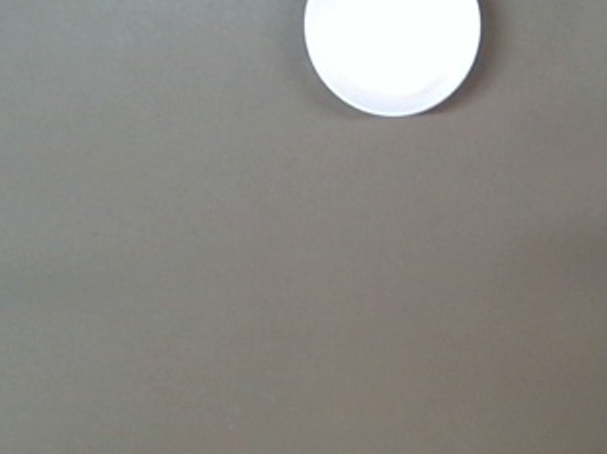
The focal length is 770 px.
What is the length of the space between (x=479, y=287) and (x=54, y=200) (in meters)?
0.35

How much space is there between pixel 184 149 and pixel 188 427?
23.9cm

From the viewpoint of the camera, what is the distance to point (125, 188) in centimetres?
63.1

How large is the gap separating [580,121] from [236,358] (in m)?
0.33

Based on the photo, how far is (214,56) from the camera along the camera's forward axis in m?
0.59

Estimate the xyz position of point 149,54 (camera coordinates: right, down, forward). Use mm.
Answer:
(-114, -131, 601)

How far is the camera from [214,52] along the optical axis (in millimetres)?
590

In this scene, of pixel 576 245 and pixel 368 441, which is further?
pixel 368 441

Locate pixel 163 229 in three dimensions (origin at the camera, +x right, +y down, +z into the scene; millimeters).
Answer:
(-109, 2, 633)

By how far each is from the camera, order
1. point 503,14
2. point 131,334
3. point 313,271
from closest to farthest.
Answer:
point 503,14 → point 313,271 → point 131,334

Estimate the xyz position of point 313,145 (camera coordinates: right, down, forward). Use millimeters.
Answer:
(9, -63, 591)

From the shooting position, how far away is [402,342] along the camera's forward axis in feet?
2.01

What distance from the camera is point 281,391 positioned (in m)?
0.65

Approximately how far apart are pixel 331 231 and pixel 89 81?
21.8cm

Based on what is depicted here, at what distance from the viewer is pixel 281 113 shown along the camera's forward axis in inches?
23.24

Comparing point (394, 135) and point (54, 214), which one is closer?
point (394, 135)

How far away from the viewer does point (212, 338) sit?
2.124 feet

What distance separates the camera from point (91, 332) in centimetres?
66.9

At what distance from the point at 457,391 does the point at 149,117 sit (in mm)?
326

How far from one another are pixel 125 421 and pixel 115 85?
0.28 metres

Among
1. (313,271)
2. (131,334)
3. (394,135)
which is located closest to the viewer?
(394,135)

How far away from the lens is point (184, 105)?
0.60 m

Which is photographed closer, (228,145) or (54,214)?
(228,145)
